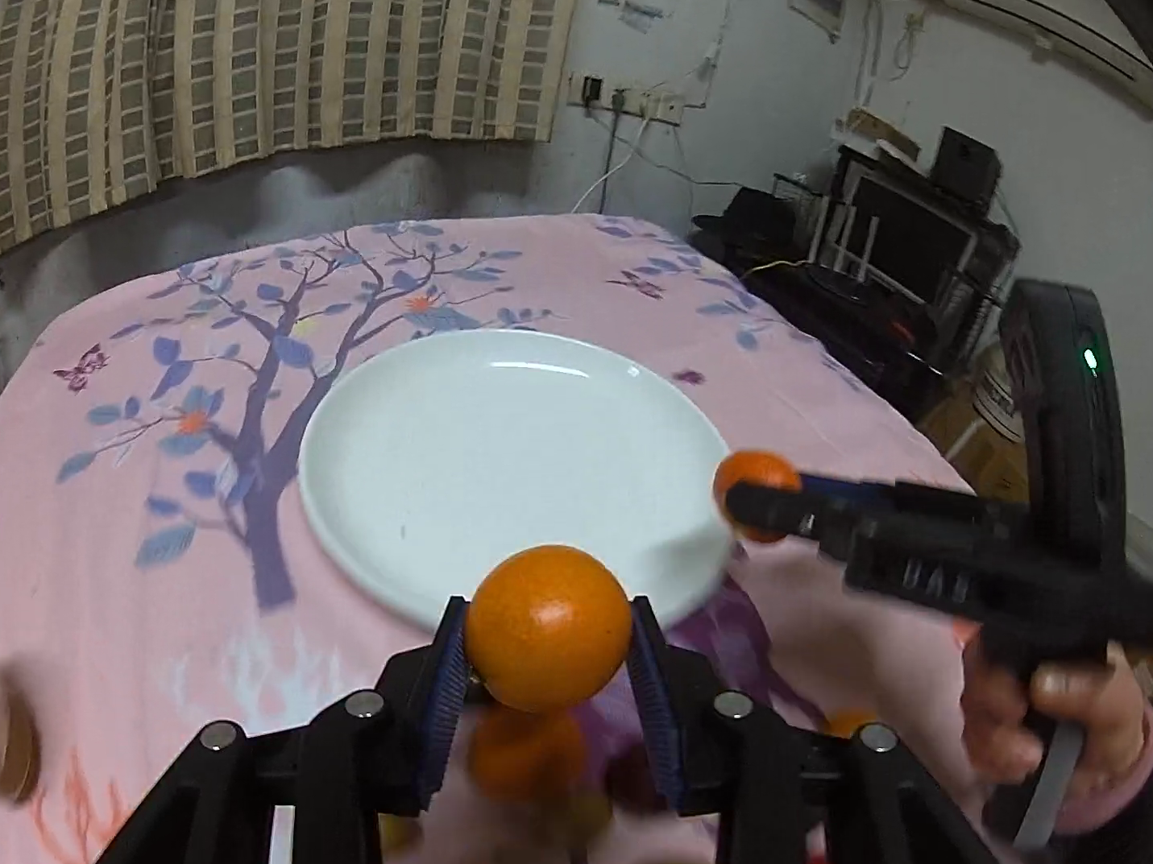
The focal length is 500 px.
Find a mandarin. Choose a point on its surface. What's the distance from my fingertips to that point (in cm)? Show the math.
Where the fingertips would meet: at (545, 619), depth: about 13.1 cm
Mandarin: at (546, 622), depth: about 10.6 cm
Forward = object depth - fingertip depth = 10.6 - 13.1 = -2.5 cm
Right of the fingertips: about 0.0 cm
Down from the fingertips: about -0.6 cm
Distance = sqrt(forward^2 + right^2 + down^2) = sqrt((-2.5)^2 + 0.0^2 + (-0.6)^2) = 2.6 cm
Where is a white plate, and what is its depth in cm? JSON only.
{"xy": [470, 448], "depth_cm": 30.8}
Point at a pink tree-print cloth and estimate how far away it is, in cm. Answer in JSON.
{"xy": [126, 554], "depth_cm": 21.3}
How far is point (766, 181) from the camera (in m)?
1.196
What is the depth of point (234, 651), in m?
0.197
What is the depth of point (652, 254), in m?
0.620
